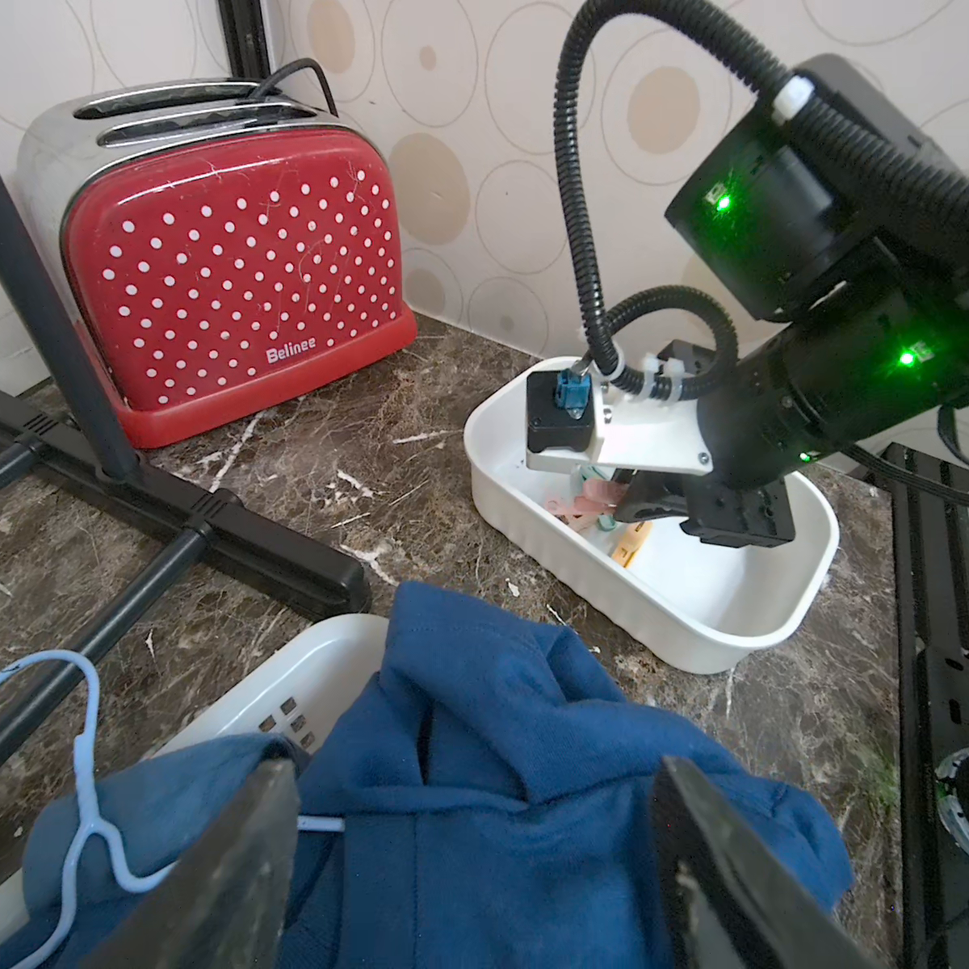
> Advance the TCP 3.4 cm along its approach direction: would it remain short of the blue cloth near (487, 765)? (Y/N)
Y
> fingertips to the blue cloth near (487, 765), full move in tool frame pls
right: 0.5 cm, down: 7.5 cm and forward: 6.2 cm
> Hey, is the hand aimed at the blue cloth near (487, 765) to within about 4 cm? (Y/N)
N
